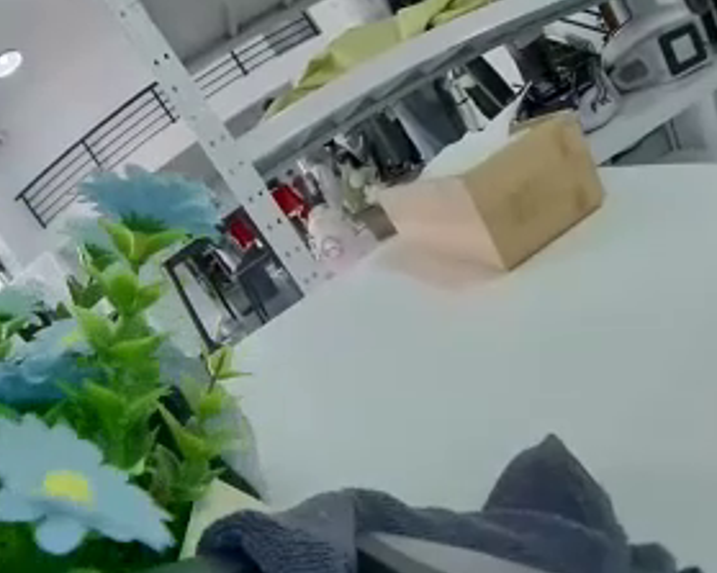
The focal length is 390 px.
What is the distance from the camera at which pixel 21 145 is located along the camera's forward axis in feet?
19.554

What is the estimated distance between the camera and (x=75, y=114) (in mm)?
6136

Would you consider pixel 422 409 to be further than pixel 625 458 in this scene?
Yes

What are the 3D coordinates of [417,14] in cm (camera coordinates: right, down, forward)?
(12.8, -58.1, 76.4)

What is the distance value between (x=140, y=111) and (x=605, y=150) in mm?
8020

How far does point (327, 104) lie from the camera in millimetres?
695

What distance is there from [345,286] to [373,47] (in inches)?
25.61

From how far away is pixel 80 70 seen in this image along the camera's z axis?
5.894m

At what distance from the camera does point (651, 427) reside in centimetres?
12.7

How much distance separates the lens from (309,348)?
0.390 m

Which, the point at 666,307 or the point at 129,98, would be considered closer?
the point at 666,307

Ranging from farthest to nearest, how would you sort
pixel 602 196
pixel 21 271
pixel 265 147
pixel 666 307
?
pixel 21 271 > pixel 265 147 > pixel 602 196 > pixel 666 307

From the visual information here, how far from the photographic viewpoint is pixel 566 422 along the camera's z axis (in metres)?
0.153

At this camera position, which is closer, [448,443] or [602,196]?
[448,443]

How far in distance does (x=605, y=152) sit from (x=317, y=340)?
2.992 ft

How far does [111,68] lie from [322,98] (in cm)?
787.4

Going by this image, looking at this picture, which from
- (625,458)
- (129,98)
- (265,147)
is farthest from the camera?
(129,98)

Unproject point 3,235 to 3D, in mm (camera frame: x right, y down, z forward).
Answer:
(-6092, -1121, 5357)

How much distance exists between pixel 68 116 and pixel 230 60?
3.212 m

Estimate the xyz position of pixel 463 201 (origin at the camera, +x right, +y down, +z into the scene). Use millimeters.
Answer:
(79, -65, 293)

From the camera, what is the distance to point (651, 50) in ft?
3.521

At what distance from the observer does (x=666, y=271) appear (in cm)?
19.8

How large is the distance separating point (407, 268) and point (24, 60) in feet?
29.290
